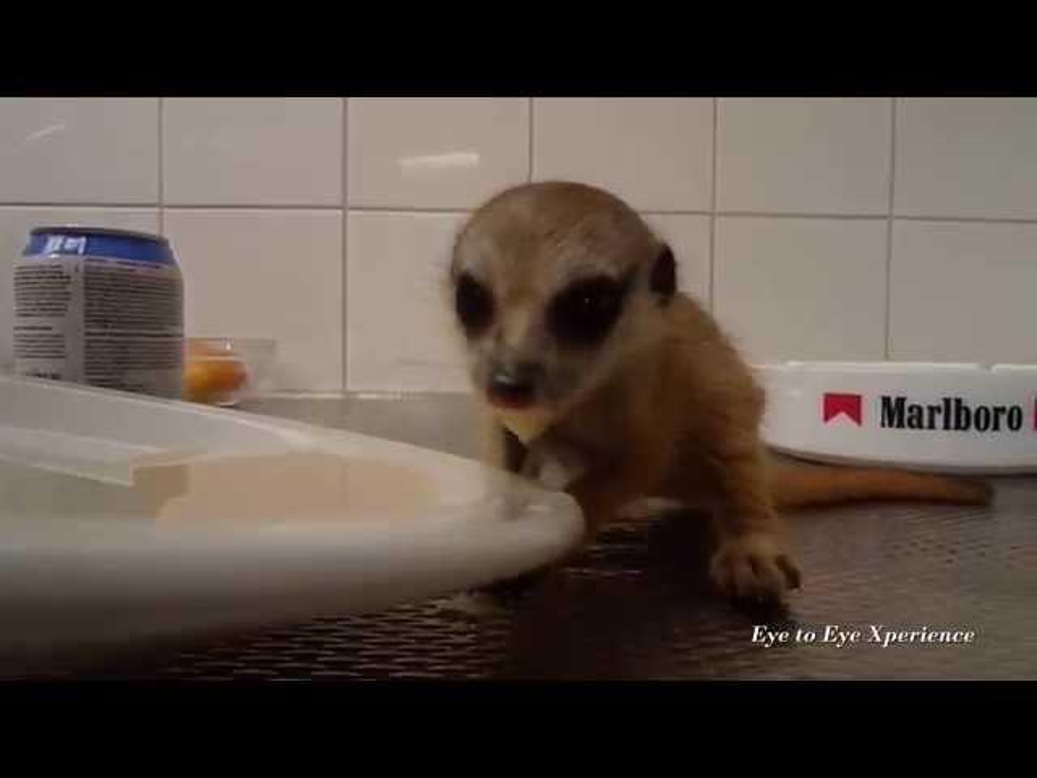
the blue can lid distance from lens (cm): 47.8
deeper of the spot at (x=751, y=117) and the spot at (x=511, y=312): spot at (x=751, y=117)
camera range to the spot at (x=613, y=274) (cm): 39.0
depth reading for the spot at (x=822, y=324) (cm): 70.7
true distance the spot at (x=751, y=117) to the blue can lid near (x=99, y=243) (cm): 35.7
